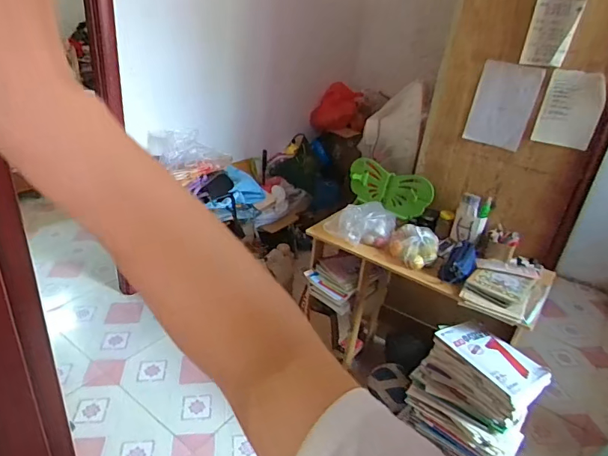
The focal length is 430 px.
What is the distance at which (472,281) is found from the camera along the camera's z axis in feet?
4.955

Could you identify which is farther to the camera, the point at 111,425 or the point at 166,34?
the point at 166,34

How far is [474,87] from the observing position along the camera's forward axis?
1.837 meters

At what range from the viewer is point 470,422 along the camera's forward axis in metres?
1.400

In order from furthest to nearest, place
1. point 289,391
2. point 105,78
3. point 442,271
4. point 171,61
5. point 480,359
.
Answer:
1. point 171,61
2. point 105,78
3. point 442,271
4. point 480,359
5. point 289,391

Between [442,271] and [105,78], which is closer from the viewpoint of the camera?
[442,271]

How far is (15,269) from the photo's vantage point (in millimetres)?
275

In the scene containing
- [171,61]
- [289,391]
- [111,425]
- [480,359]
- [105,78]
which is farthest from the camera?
[171,61]

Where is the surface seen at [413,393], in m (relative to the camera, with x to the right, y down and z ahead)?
(0.388, 0.585, 1.521)

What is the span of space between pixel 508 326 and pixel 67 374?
190.8 centimetres

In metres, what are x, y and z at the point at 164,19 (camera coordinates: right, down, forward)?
(-0.713, -1.067, 2.195)

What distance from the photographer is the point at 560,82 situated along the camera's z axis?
1.659 metres

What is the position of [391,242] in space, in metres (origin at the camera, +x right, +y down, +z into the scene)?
(0.359, 0.061, 1.762)

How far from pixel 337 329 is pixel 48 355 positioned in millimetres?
1766

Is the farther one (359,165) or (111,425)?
(359,165)

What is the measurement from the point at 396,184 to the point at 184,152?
112.9 cm

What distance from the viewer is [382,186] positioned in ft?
6.619

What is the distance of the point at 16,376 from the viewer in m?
0.297

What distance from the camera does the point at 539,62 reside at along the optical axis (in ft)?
5.656

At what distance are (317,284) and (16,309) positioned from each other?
66.09 inches

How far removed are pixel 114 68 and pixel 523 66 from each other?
72.89 inches

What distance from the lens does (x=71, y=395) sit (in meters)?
2.020

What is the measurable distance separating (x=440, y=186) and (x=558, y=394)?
1.160 metres
